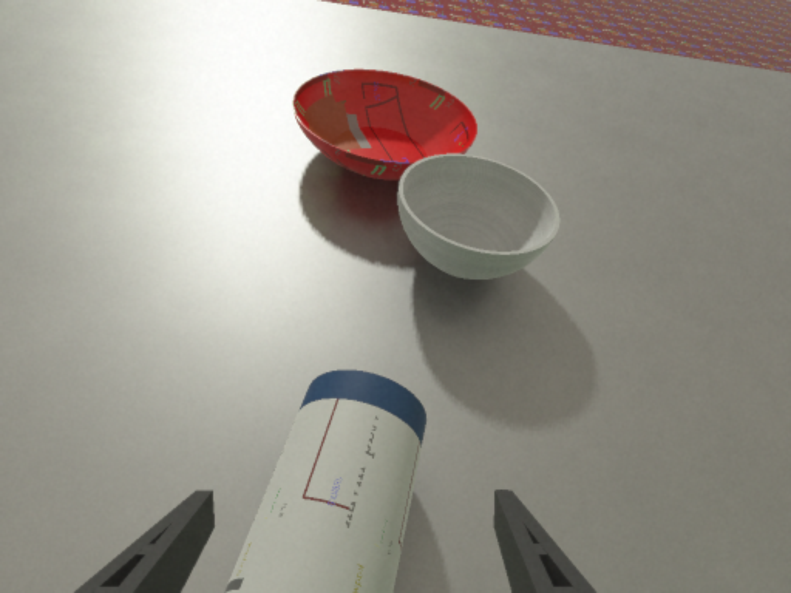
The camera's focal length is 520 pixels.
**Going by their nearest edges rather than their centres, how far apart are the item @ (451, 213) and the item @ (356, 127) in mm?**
5mm

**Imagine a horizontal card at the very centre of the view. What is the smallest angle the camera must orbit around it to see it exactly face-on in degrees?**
44 deg

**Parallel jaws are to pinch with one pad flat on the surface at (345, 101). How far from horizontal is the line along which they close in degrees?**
46 deg

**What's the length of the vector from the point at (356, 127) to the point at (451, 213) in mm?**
140mm

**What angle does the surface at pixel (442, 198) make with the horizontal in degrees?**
54 deg

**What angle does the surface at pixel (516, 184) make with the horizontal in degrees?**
80 deg

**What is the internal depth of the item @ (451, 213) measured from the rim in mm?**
45mm

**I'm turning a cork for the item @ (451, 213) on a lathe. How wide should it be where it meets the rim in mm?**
100mm

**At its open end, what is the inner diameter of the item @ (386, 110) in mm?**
145mm

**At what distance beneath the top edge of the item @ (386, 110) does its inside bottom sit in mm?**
36mm

